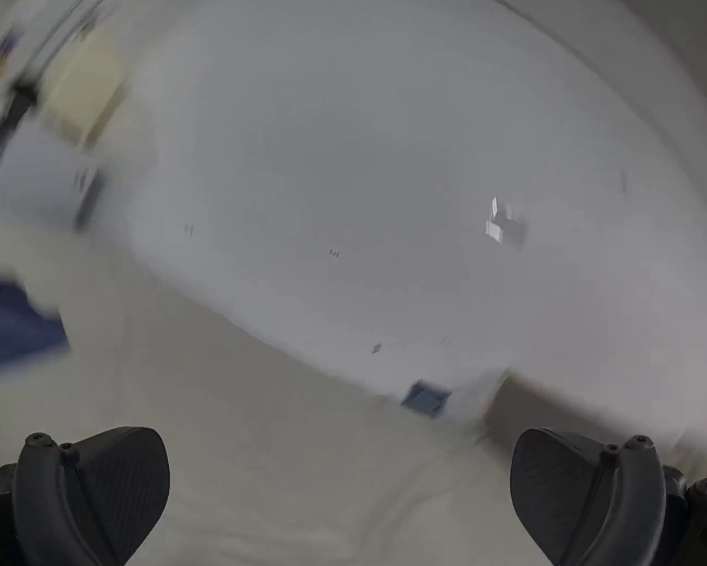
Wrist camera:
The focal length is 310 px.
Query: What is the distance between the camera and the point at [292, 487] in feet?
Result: ~1.3 ft
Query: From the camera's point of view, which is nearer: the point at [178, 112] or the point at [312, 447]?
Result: The point at [312, 447]
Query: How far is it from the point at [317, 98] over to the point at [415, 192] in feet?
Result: ~2.2 ft
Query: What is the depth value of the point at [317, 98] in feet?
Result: ~4.3 ft
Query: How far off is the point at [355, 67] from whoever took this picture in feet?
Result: ~4.4 ft
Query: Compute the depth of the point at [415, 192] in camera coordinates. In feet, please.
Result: ~4.3 ft
